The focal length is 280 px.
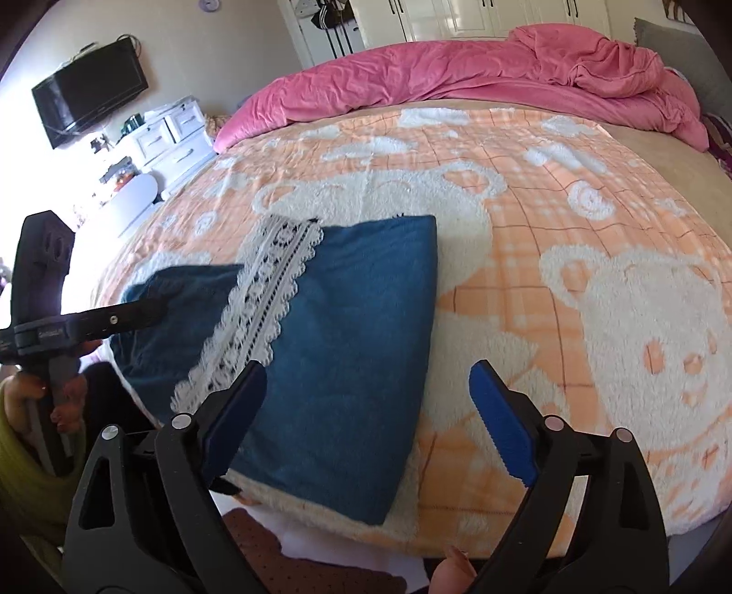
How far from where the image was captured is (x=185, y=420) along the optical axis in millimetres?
64

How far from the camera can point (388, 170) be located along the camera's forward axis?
37.3 cm

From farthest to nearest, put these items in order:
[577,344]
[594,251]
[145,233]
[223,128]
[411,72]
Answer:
[223,128]
[411,72]
[145,233]
[594,251]
[577,344]

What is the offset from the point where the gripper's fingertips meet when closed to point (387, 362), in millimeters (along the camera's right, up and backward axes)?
(12, -8, -42)

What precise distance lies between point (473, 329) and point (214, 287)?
0.238 metres

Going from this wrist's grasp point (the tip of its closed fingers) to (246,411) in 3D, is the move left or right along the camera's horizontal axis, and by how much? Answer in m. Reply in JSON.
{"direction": "left", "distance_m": 0.043}

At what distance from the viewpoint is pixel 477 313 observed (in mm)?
188

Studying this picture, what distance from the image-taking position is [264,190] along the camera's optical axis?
43.2 centimetres

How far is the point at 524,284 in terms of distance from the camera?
0.192 m

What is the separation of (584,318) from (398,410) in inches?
5.72

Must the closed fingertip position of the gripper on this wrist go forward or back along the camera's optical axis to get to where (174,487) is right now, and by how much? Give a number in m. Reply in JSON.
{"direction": "back", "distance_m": 0.088}

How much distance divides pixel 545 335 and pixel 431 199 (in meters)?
0.200

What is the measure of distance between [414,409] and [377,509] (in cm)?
6.3

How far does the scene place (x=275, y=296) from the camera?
0.704 feet

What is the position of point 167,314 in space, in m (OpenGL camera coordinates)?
(-0.202, -0.023, -0.235)

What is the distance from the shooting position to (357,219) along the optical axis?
0.310 m

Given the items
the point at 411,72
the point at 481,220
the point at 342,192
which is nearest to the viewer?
the point at 481,220

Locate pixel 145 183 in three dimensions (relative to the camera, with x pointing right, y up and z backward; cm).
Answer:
(-114.6, 56.4, -104.8)

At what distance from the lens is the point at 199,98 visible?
1.518m

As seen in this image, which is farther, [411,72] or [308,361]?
[411,72]

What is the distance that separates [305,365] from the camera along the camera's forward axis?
0.183 meters

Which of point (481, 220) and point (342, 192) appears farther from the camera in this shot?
point (342, 192)

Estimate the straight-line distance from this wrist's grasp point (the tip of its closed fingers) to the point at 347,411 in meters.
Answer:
0.049

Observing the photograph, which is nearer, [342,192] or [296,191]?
[342,192]

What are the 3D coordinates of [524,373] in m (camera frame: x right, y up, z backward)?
(0.097, -0.050, -0.148)

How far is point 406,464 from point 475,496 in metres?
0.046

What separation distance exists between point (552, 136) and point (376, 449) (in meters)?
0.526
